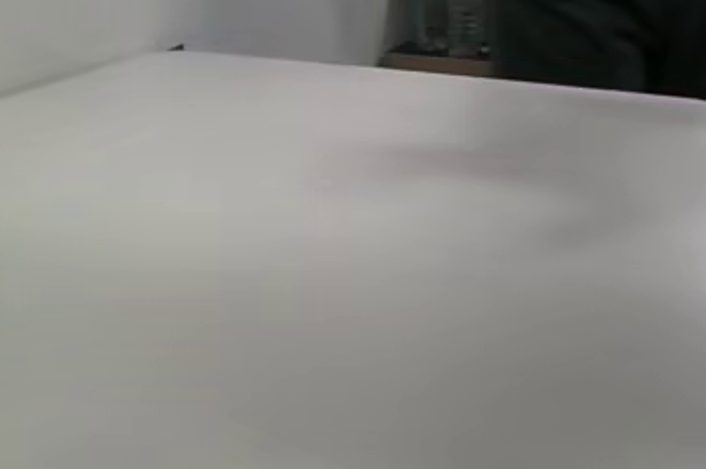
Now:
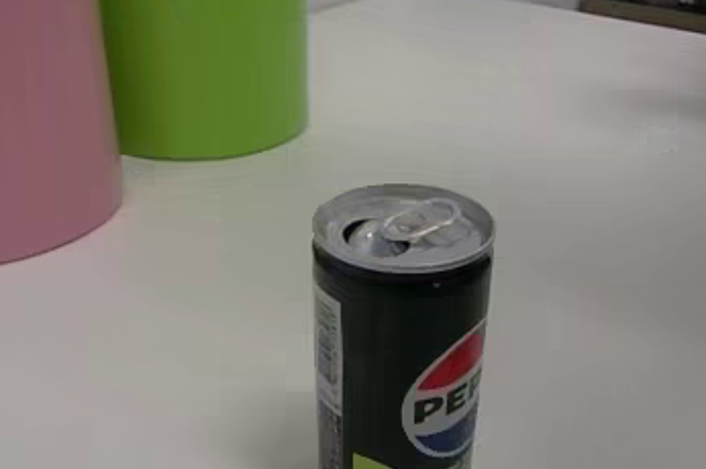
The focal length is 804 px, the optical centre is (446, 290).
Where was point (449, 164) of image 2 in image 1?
[150, 266]
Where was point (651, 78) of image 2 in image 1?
[428, 131]
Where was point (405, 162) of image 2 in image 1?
[87, 270]
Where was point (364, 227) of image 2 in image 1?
out of view
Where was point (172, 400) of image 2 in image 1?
out of view
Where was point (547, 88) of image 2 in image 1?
[302, 154]
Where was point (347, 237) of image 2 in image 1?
out of view
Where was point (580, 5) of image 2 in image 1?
[379, 62]
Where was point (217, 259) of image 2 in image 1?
out of view
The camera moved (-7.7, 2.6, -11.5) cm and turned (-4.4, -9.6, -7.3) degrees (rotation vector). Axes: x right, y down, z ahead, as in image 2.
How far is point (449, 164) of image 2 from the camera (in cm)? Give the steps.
Match in image 1: (150, 266)
Lens distortion: small
Without the rotation = (150, 266) rotated by (4.4, 9.6, 7.3) degrees = (303, 179)
Shift in x = 303 - 449 = -146 px
Pixels from centre = 303 - 446 = -143 px
Depth = (focal length * move right - pixels from centre * move ahead) / shift = (804 * (-7.7) - (-143) * (-11.5)) / (-146) = (-6190.8 - 1644.5) / (-146) = -7835.3 / (-146) = 53.7 cm
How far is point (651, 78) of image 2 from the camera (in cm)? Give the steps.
Match in image 1: (428, 131)
Lens distortion: small
Without the rotation = (428, 131) rotated by (4.4, 9.6, 7.3) degrees = (589, 71)
Shift in x = 589 - 651 = -62 px
Pixels from centre = 589 - 446 = 143 px
Depth = (focal length * move right - pixels from centre * move ahead) / shift = (804 * (-7.7) - 143 * (-11.5)) / (-62) = (-6190.8 - (-1644.5)) / (-62) = -4546.3 / (-62) = 73.3 cm
